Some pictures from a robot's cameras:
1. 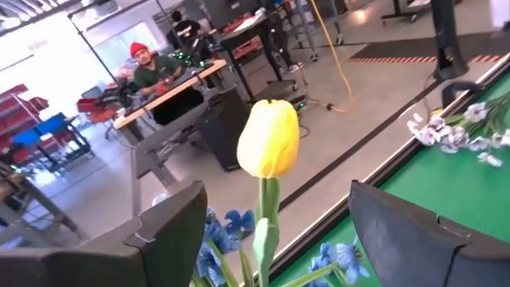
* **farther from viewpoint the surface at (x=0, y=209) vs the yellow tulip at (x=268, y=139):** The surface at (x=0, y=209).
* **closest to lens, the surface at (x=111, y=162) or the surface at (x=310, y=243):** The surface at (x=310, y=243).
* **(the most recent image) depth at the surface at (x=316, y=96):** 3.02 meters.
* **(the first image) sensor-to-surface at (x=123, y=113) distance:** 2.63 meters.
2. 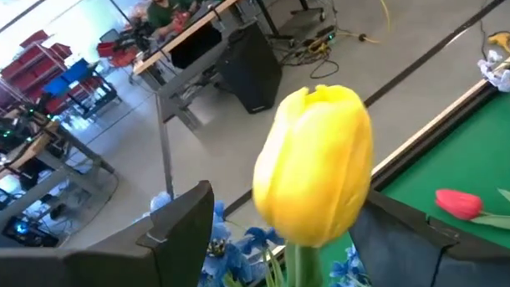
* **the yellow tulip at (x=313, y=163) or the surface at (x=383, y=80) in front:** The yellow tulip at (x=313, y=163).
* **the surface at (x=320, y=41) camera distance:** 2.69 meters.
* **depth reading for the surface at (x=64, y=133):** 2.89 meters.
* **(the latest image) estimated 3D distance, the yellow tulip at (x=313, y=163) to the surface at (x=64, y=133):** 3.50 meters.
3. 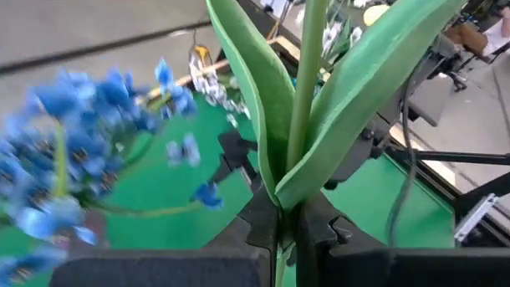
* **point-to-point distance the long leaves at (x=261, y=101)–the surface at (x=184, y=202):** 0.39 meters.
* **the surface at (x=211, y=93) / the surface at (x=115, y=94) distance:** 0.44 meters.
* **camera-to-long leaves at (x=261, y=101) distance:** 0.09 meters.
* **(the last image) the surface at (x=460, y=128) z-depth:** 3.11 meters.
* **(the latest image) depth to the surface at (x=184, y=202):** 0.45 meters.
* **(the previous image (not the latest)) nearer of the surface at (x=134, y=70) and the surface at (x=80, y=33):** The surface at (x=134, y=70).
